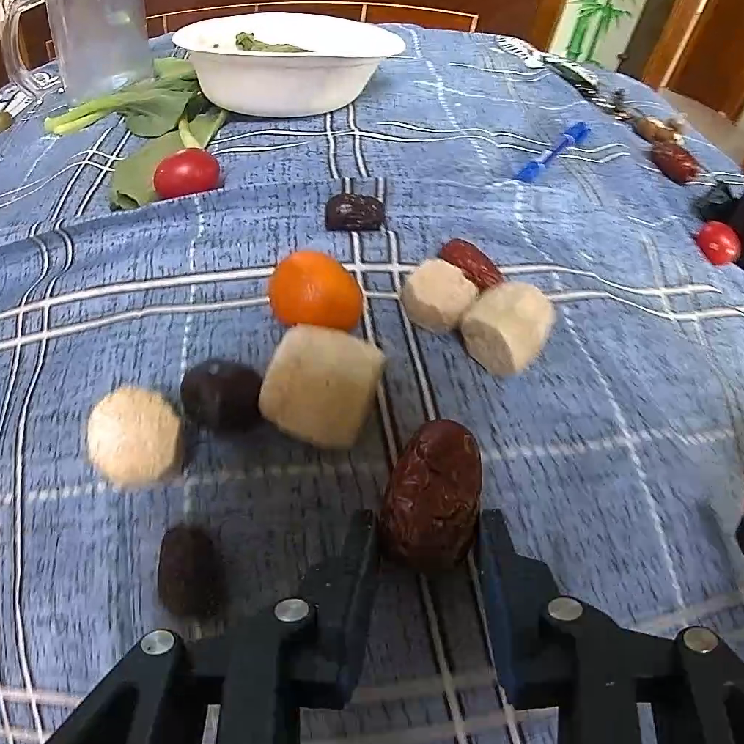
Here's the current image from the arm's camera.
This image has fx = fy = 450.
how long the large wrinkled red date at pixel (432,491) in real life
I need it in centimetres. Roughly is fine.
Roughly 4 centimetres at its longest.
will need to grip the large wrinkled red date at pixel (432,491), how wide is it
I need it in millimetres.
I'd say 25 millimetres.
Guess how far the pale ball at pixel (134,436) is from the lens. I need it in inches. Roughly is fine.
The depth is 4 inches.
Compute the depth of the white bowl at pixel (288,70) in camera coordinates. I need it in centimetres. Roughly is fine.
About 19 centimetres from the camera.
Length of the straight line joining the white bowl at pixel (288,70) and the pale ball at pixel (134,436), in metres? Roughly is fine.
approx 0.21 metres
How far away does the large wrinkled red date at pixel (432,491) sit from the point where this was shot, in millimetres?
113 millimetres or so.
